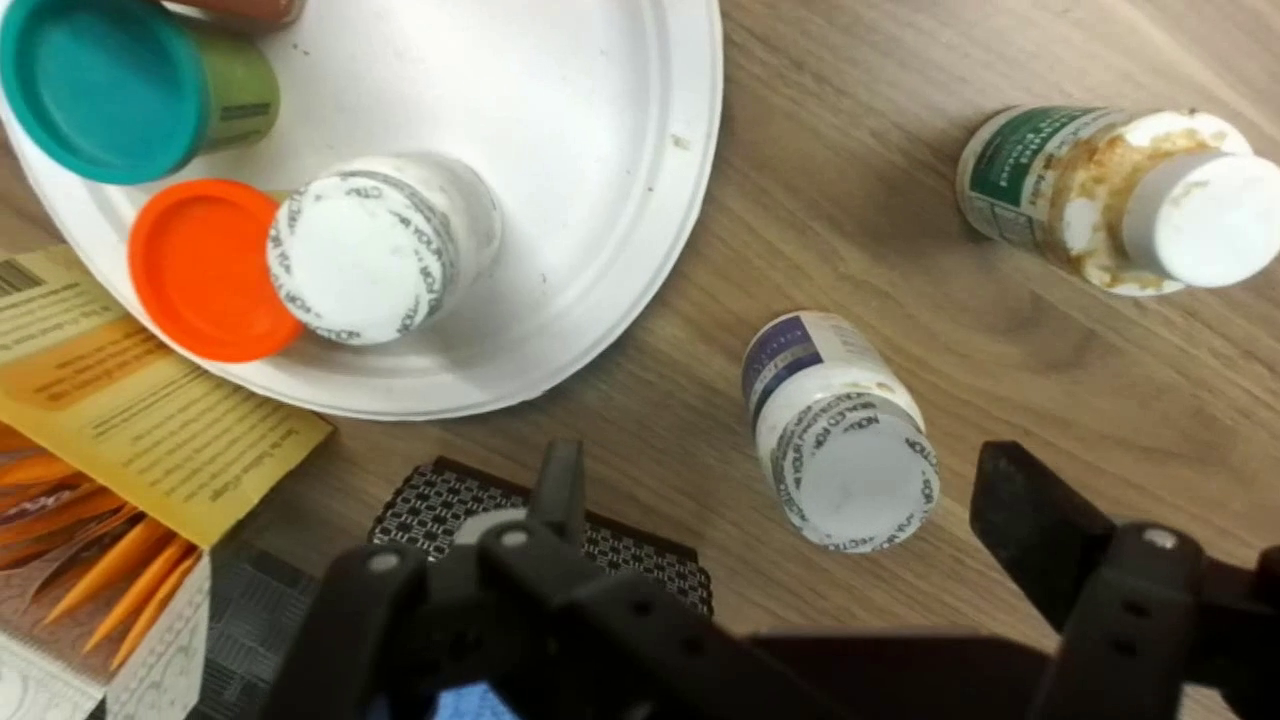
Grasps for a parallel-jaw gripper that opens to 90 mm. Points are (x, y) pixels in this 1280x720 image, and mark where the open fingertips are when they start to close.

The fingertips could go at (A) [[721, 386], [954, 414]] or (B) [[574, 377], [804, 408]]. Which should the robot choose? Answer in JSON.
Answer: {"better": "A", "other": "finger_hits_object"}

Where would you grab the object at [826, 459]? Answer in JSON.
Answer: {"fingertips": [[726, 470], [948, 381]]}

